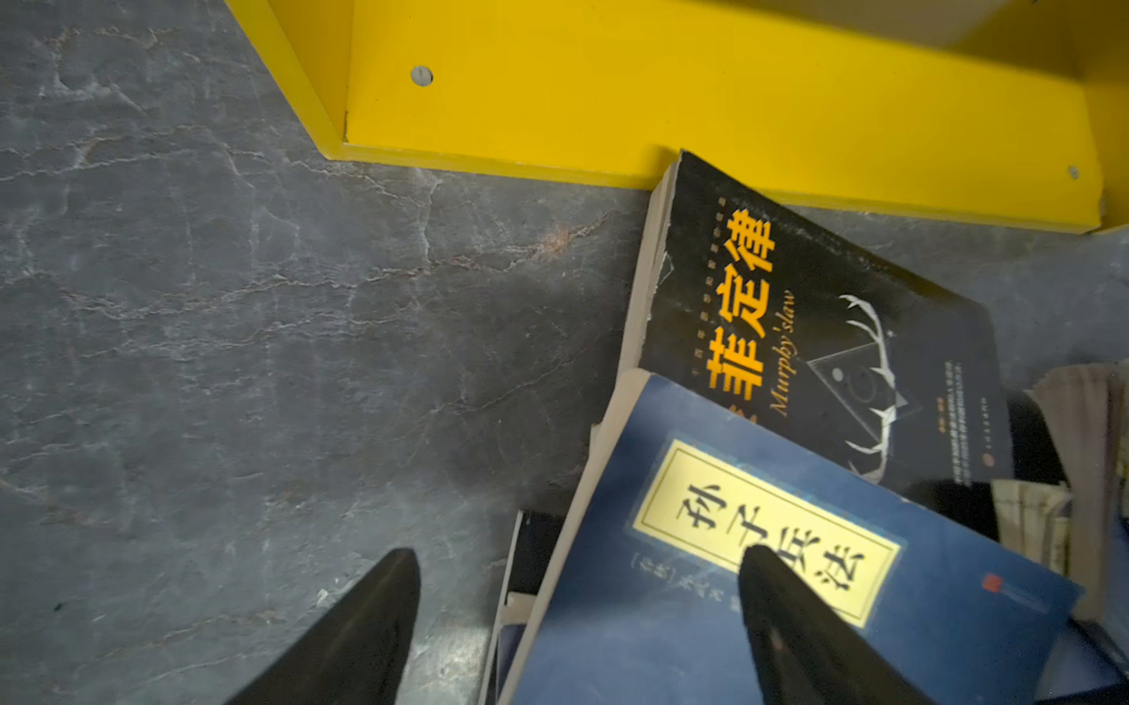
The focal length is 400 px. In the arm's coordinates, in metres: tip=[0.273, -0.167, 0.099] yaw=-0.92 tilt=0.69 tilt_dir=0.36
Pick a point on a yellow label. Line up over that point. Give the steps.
Yellow label: pixel (711, 510)
Spot straight below the gripper: (528, 515)
Gap right in the image ~ 0.050 m
Gap up in the image ~ 0.008 m
Image right, in the arm's axes = (cos(yaw), sin(yaw)) = (cos(-0.92), sin(-0.92)) = (0.606, -0.796)
Image up, in the arm's axes = (-sin(yaw), cos(yaw)) = (0.796, 0.606)
Move = gap right * image right + gap up * image up = 0.050 * (0.606, -0.796) + 0.008 * (0.796, 0.606) = (0.037, -0.035) m
Target = tip + move = (0.273, -0.167) + (0.037, -0.035) = (0.310, -0.202) m
Distance to move = sqrt(0.037**2 + (-0.035)**2) = 0.051 m
Lined up to begin with (within 0.02 m)? 0.051 >= 0.02, so no
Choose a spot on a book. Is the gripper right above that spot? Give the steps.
Book: pixel (782, 321)
Spot straight below the gripper: (528, 515)
Gap right in the image ~ 0.114 m
Gap up in the image ~ 0.078 m
Image right, in the arm's axes = (cos(yaw), sin(yaw)) = (cos(-0.92), sin(-0.92)) = (0.606, -0.796)
Image up, in the arm's axes = (-sin(yaw), cos(yaw)) = (0.796, 0.606)
Move = gap right * image right + gap up * image up = 0.114 * (0.606, -0.796) + 0.078 * (0.796, 0.606) = (0.131, -0.043) m
Target = tip + move = (0.273, -0.167) + (0.131, -0.043) = (0.404, -0.210) m
Distance to move = sqrt(0.131**2 + (-0.043)**2) = 0.138 m
Lined up (within 0.02 m)? 0.138 >= 0.02, so no
